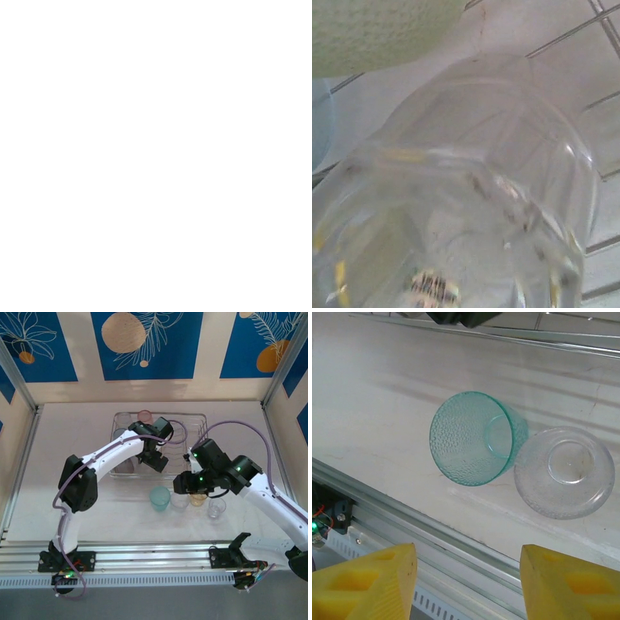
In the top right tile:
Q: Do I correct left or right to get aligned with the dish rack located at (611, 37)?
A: To grasp the dish rack located at (611, 37), the jaws have to slide right.
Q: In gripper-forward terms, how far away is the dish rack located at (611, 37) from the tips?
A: Only counting the approach direction, the dish rack located at (611, 37) is forward of the fingertip plane by 9.3 cm.
